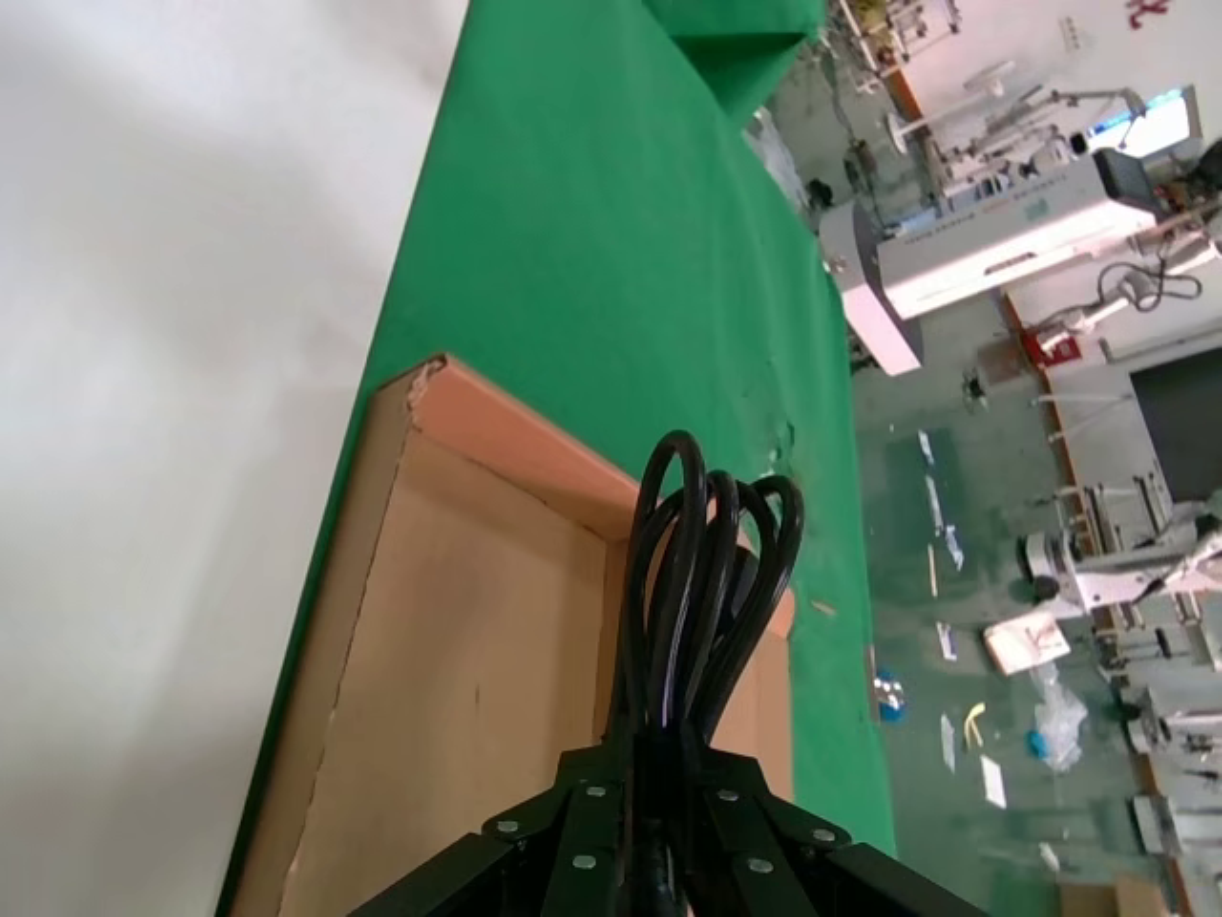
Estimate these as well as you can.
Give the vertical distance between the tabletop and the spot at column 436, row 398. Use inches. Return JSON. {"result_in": 1.0}
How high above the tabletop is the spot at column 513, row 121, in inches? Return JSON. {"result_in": 0.0}
